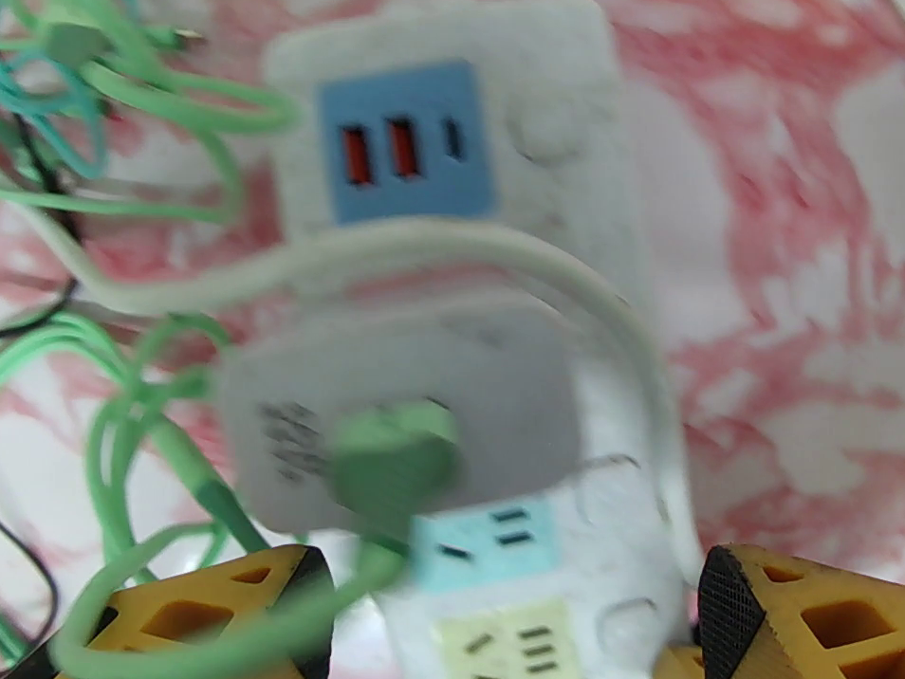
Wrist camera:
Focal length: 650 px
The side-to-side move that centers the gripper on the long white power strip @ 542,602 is 1.3 centimeters right.
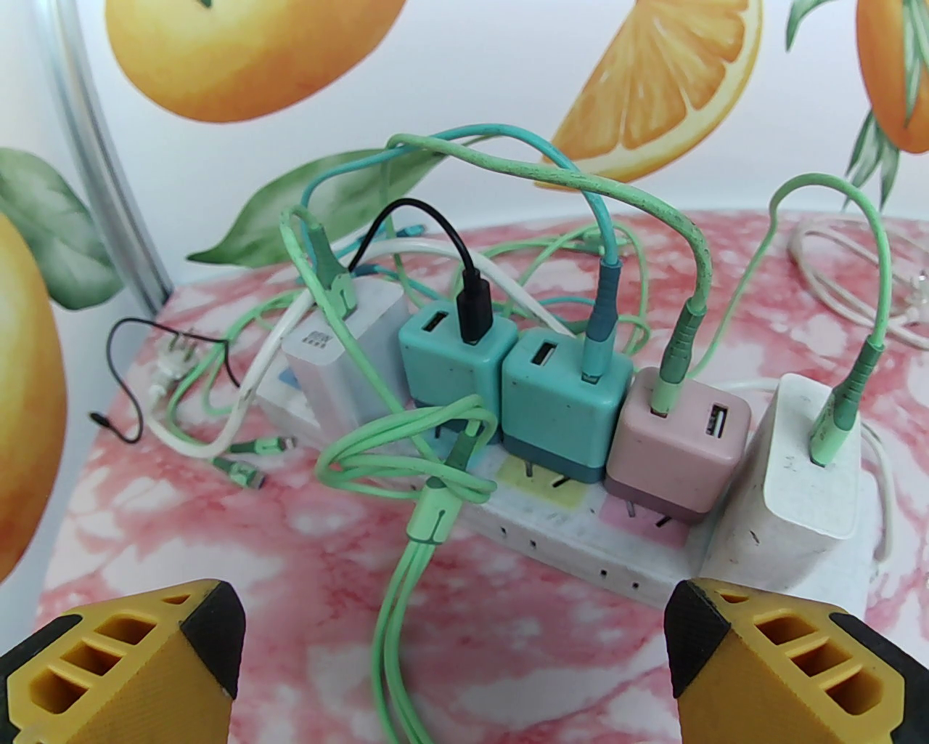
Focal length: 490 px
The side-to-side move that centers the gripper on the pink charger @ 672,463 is 7.3 centimeters right.
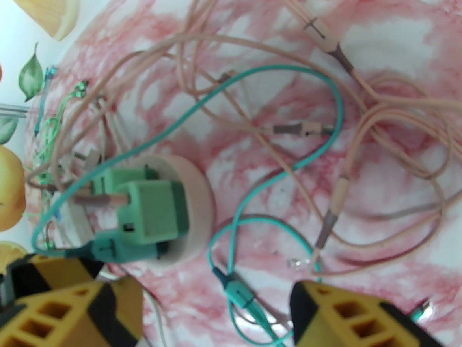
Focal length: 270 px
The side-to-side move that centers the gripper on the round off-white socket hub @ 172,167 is 2.5 centimeters left.
